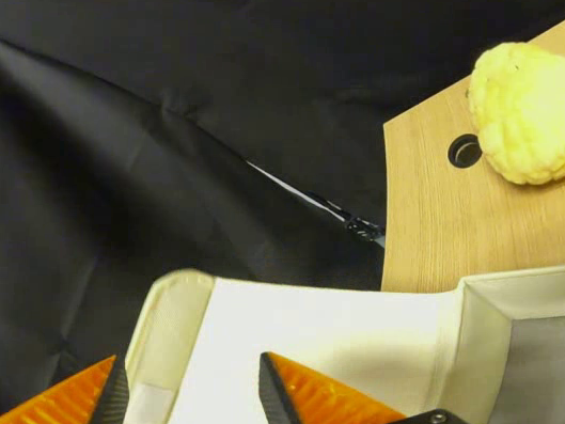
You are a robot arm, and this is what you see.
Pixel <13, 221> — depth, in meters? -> Close to 0.505 m.
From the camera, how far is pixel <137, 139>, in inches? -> About 26.0 in.
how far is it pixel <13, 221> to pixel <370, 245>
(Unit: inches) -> Somewhere around 32.6 in.
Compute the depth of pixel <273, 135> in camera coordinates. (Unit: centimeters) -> I'd estimate 76.1 cm.
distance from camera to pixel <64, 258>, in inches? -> Close to 21.2 in.
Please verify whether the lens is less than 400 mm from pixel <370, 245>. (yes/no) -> no
